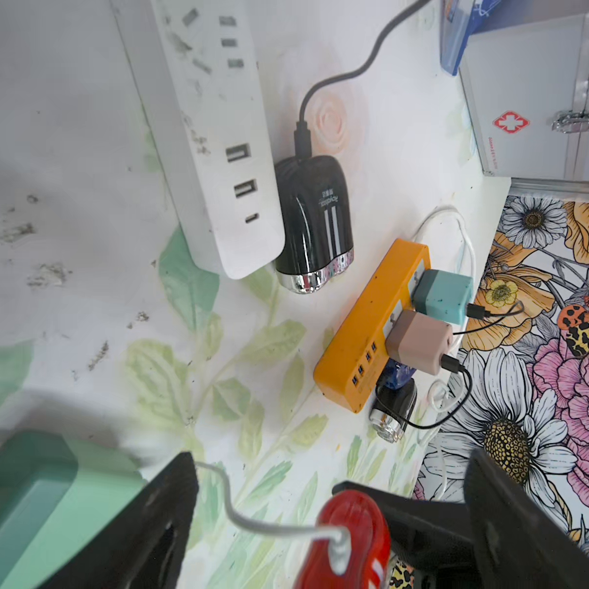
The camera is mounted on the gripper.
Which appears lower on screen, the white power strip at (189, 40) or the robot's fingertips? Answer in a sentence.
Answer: In the picture, the robot's fingertips appear lower than the white power strip at (189, 40).
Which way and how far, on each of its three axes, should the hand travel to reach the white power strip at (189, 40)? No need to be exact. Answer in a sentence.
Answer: Measured from the fingertips in the gripper frame, the white power strip at (189, 40) lies 5 centimetres to the left, 11 centimetres up and 8 centimetres forward.
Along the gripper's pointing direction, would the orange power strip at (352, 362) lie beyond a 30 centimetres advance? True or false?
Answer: false
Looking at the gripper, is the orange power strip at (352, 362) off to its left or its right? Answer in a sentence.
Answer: The orange power strip at (352, 362) lies to the gripper's right.
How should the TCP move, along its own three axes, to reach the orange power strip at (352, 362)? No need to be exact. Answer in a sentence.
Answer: The gripper should go 1 centimetre to the right, 8 centimetres down and 15 centimetres forward.
